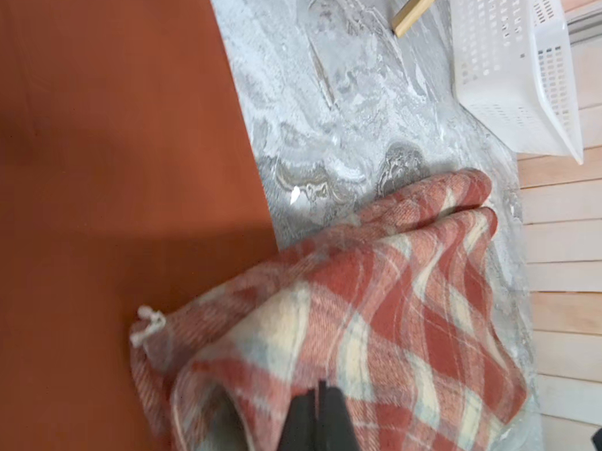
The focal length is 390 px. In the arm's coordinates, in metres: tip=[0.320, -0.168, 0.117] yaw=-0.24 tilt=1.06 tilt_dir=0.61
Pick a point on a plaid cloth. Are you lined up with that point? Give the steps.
Plaid cloth: pixel (402, 301)
Spot straight below the gripper: (146, 362)
Offset right in the picture ≈ 0.175 m
Offset up in the picture ≈ 0.017 m
Picture right, in the arm's axes = (cos(yaw), sin(yaw)) = (cos(-0.24), sin(-0.24)) = (0.971, -0.238)
Picture up, in the arm's axes = (-sin(yaw), cos(yaw)) = (0.238, 0.971)
Move = offset right × picture right + offset up × picture up = 0.175 × (0.971, -0.238) + 0.017 × (0.238, 0.971) = (0.174, -0.025) m
Target = tip + move = (0.320, -0.168) + (0.174, -0.025) = (0.494, -0.193) m
Distance to move = √(0.174² + (-0.025)²) = 0.176 m
Lined up (within 0.02 m)? 0.176 ≥ 0.02, so no
